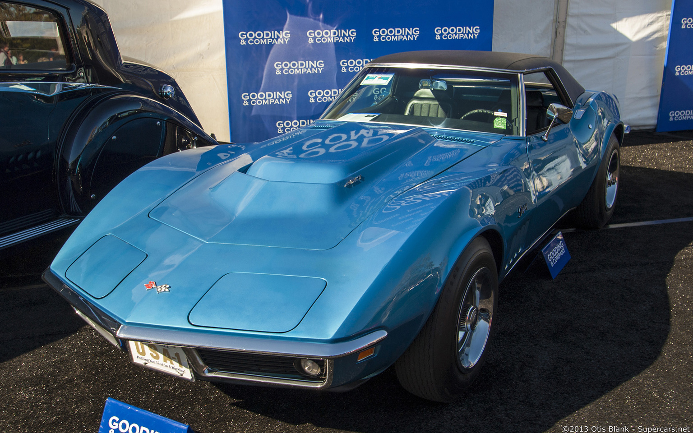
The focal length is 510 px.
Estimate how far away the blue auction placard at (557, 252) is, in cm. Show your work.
Edge pixels: (559, 231), (553, 278)
Actual span ≈ 30.4 cm
Span in the image = √((559 − 553)² + (278 − 231)²) = 47 px
Depth = focal length × actual span / span in the image = 510 × 30.4 / 47 = 329.9 cm
